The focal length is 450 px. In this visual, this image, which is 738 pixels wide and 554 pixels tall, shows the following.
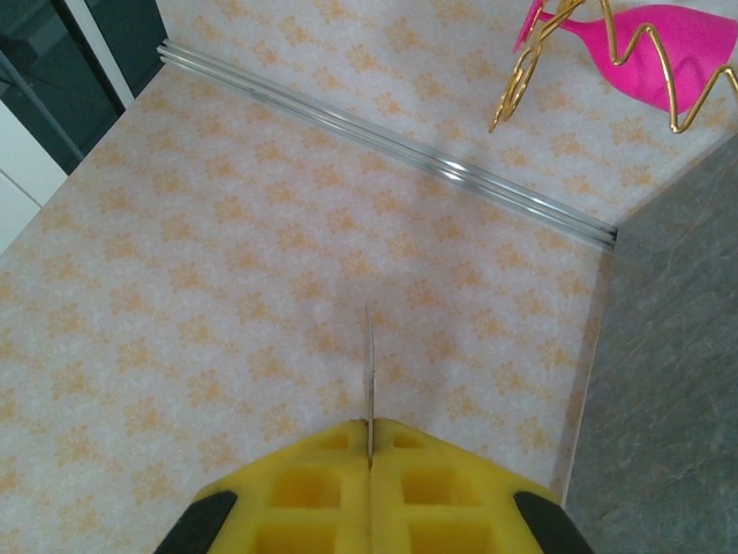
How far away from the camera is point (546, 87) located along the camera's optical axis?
65.8cm

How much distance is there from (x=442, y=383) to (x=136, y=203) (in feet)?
1.987

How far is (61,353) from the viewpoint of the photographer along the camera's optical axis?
67.5 centimetres

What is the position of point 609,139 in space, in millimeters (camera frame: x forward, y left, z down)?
(687, -362, -206)

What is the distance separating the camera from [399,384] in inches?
28.13

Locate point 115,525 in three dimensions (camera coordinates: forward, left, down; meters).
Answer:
(0.599, 0.346, 0.338)

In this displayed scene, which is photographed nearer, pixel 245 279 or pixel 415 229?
pixel 245 279

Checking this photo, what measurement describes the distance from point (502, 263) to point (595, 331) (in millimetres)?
200

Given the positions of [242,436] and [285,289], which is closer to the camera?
[242,436]

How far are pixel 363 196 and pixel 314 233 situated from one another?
0.120 m

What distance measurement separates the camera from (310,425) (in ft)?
2.217

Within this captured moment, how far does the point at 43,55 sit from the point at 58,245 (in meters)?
1.973

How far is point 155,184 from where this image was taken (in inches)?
31.52

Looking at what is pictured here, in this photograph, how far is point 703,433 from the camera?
1.383 ft

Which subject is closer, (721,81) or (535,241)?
(721,81)

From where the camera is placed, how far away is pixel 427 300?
0.774 m

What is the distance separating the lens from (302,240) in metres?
0.790
